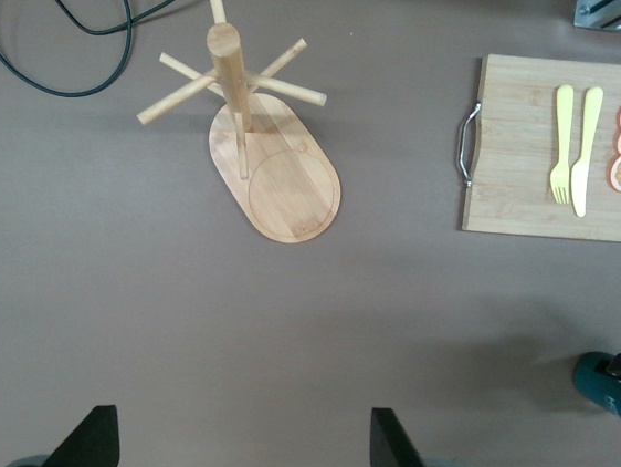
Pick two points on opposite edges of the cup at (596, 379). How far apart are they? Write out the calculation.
True span ~ 7.8 cm
Edges: (596, 351), (596, 404)
Apparent span = 404 - 351 = 53 px
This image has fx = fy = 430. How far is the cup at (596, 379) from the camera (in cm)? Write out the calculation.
Distance from the camera = focal length * true span / apparent span = 430 * 7.8 / 53 = 63.3 cm
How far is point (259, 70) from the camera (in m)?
0.588
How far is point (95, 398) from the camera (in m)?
0.634
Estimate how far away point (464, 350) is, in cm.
63.9
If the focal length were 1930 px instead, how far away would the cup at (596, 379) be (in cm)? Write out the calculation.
Distance from the camera = focal length * true span / apparent span = 1930 * 7.8 / 53 = 284.0 cm
